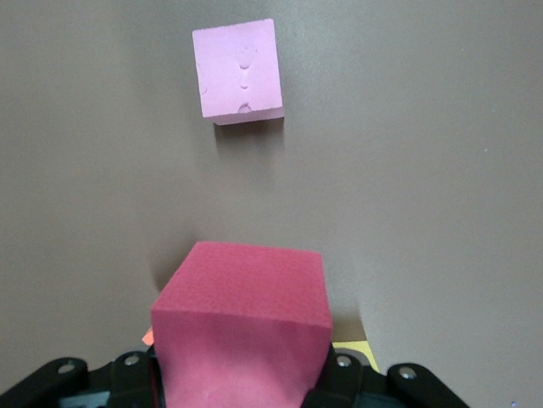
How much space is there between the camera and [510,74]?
0.29m

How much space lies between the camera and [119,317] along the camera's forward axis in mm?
349

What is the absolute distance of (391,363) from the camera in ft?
1.12

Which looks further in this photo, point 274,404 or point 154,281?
point 154,281

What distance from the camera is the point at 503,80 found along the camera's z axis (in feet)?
0.97

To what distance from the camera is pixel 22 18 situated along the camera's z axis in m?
0.31

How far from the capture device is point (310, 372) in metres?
0.11

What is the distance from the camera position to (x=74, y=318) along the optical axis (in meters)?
0.35

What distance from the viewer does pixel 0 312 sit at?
354 millimetres

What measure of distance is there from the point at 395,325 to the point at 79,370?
0.990ft

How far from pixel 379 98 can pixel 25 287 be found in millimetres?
395

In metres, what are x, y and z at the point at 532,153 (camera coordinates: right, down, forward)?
(0.232, -0.044, 0.304)

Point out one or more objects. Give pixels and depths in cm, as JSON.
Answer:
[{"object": "pale pink block", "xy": [239, 72], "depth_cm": 25.0}, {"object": "red block", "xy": [241, 335], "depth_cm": 11.2}]

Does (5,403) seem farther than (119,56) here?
No

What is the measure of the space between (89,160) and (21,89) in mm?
88

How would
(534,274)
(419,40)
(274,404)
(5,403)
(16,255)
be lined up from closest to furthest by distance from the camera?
(5,403)
(274,404)
(419,40)
(534,274)
(16,255)

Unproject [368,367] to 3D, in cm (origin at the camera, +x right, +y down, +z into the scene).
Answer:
(3.4, 5.6, 11.7)

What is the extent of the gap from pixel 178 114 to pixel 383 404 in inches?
11.09
